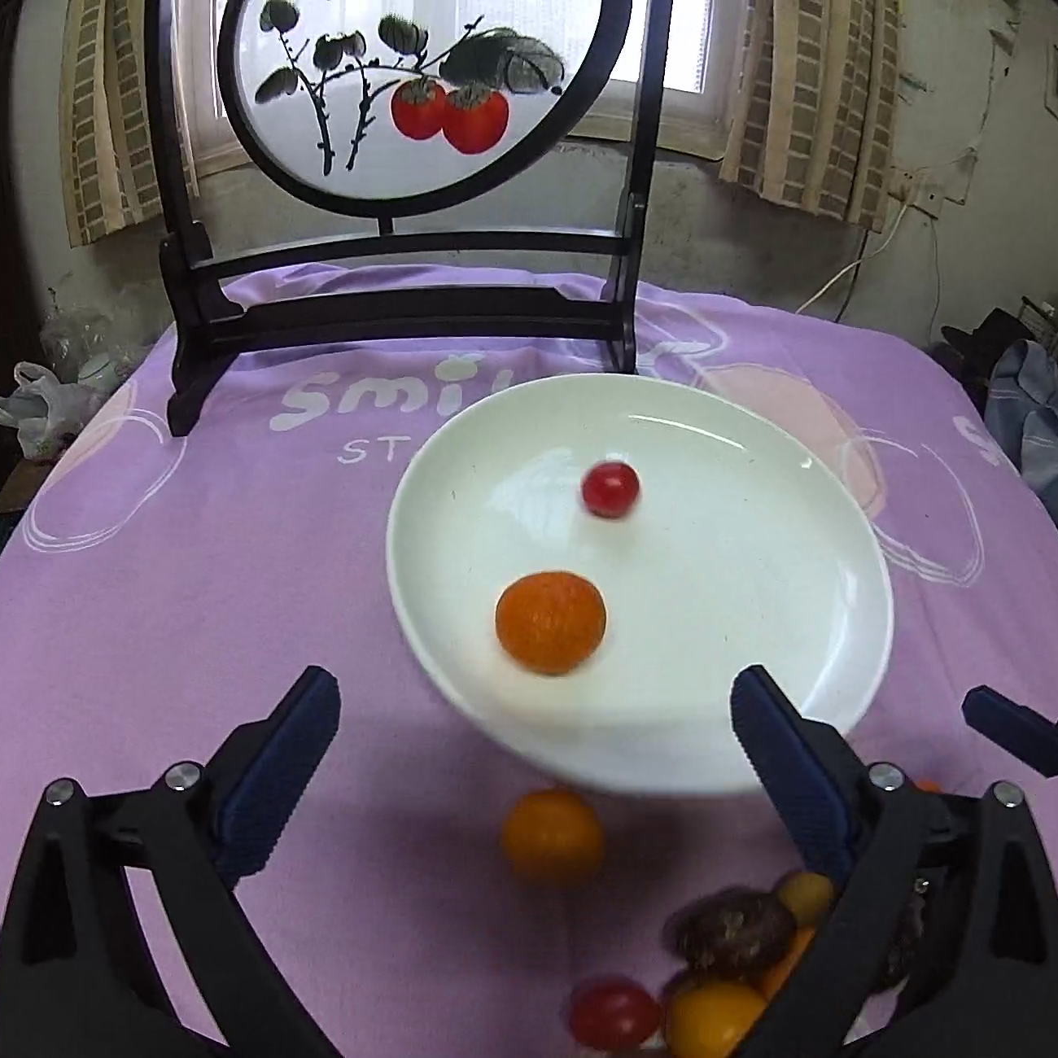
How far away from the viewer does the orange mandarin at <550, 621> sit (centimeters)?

About 18.5cm

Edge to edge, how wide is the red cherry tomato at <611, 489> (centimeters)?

About 3.2cm

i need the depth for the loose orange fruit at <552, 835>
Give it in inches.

About 5.7in

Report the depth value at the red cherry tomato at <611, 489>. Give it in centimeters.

About 25.8cm

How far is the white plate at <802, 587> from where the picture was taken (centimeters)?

About 24.1cm

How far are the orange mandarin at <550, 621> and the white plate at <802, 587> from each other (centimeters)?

About 15.0cm

